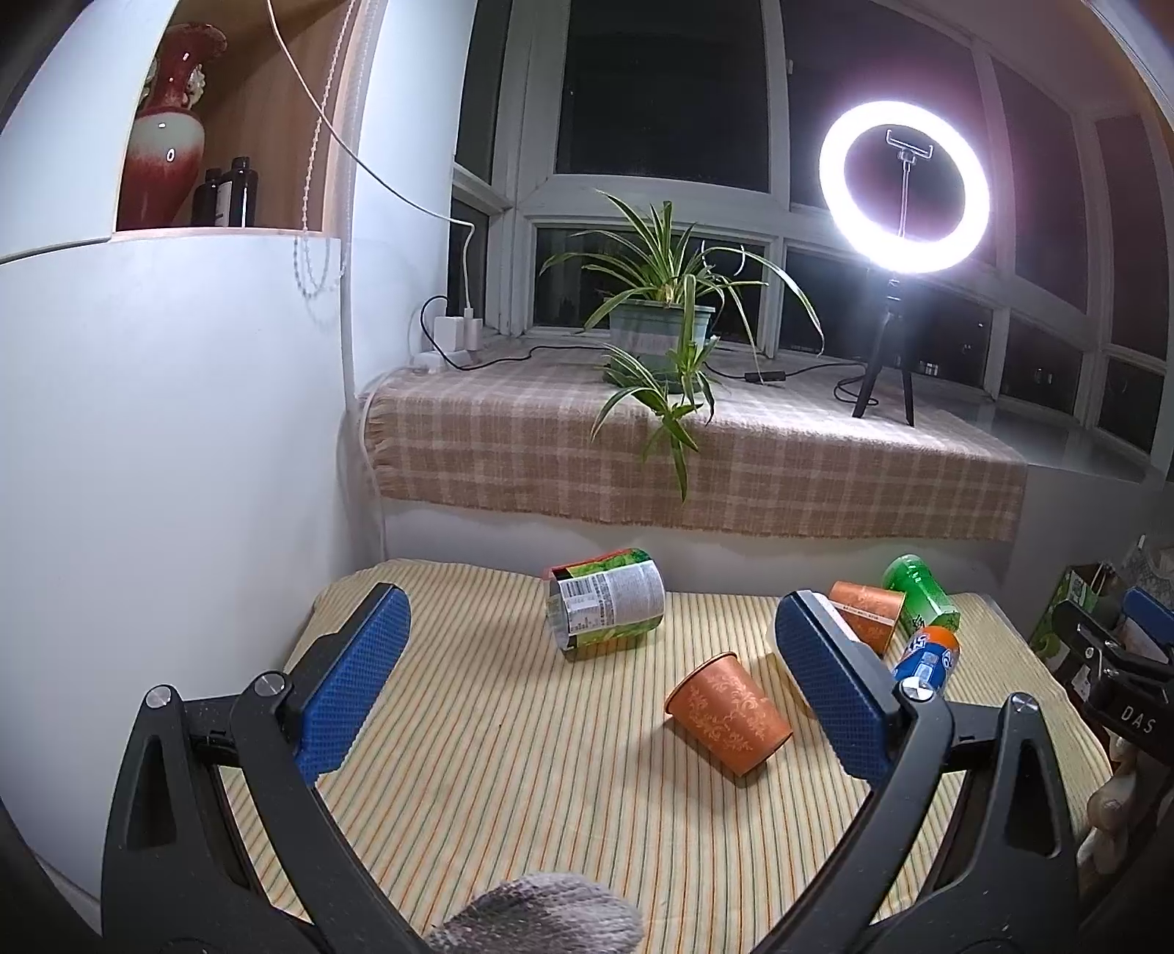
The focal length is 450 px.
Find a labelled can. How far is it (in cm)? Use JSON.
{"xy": [606, 608], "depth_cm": 38.0}
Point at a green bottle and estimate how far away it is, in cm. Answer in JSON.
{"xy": [921, 591], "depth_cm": 39.7}
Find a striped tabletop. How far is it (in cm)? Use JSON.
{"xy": [514, 808], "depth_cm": 24.3}
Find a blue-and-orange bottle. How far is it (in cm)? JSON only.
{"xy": [927, 657], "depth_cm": 29.4}
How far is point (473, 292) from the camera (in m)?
1.09
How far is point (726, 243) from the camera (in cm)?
108.0
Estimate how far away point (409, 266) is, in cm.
59.7
